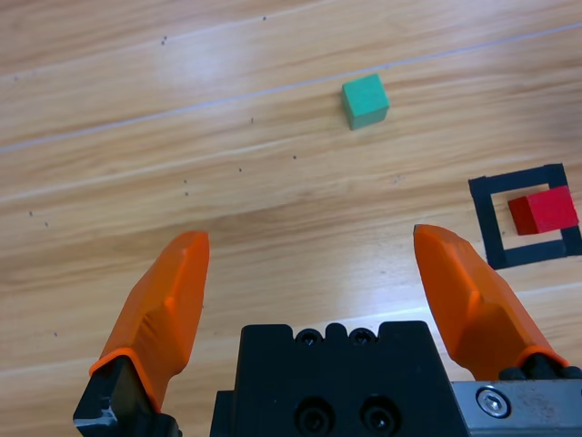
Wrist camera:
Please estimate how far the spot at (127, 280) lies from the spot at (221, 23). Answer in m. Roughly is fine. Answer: 0.35m
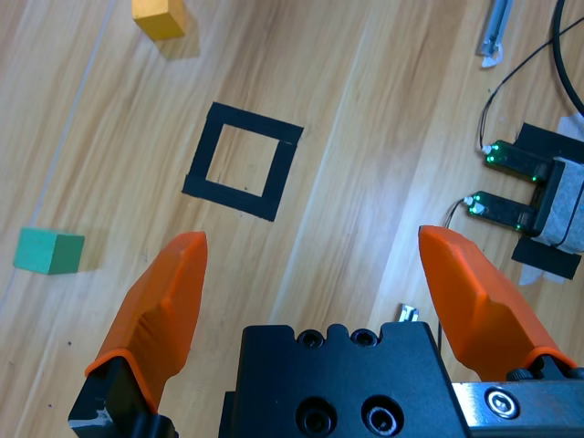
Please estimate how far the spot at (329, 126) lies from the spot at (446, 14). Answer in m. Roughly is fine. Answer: 0.17m
